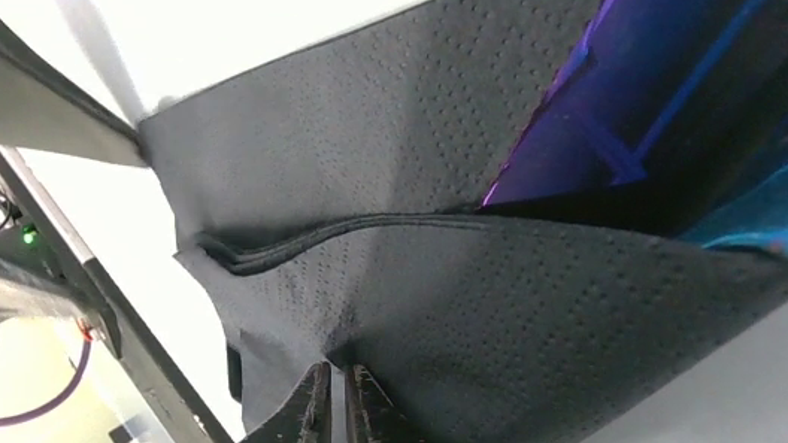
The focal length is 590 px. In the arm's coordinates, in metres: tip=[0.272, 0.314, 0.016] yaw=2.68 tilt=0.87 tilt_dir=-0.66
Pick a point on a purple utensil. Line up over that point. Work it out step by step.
Purple utensil: at (608, 64)
Going straight down, the gripper lands at: (346, 368)
Error right in the picture ~ 0.045 m
Error up in the picture ~ 0.088 m
Picture right, in the arm's axes = (cos(yaw), sin(yaw)) = (cos(2.68), sin(2.68)) = (-0.895, 0.445)
Picture up, in the arm's axes = (-sin(yaw), cos(yaw)) = (-0.445, -0.895)
Move = error right * picture right + error up * picture up = 0.045 * (-0.895, 0.445) + 0.088 * (-0.445, -0.895) = (-0.079, -0.059) m
Goal = tip + move = (0.272, 0.314) + (-0.079, -0.059) = (0.193, 0.255) m
Length of the move = sqrt((-0.079)**2 + (-0.059)**2) = 0.099 m
Already lined up (within 0.02 m)? 0.099 >= 0.02, so no
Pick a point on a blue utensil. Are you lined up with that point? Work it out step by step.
Blue utensil: at (773, 233)
Going straight down, the gripper lands at: (346, 368)
Error right in the picture ~ 0.069 m
Error up in the picture ~ 0.079 m
Picture right, in the arm's axes = (cos(yaw), sin(yaw)) = (cos(2.68), sin(2.68)) = (-0.895, 0.445)
Picture up, in the arm's axes = (-sin(yaw), cos(yaw)) = (-0.445, -0.895)
Move = error right * picture right + error up * picture up = 0.069 * (-0.895, 0.445) + 0.079 * (-0.445, -0.895) = (-0.097, -0.040) m
Goal = tip + move = (0.272, 0.314) + (-0.097, -0.040) = (0.175, 0.274) m
Length of the move = sqrt((-0.097)**2 + (-0.040)**2) = 0.105 m
Lined up (within 0.02 m)? 0.105 >= 0.02, so no
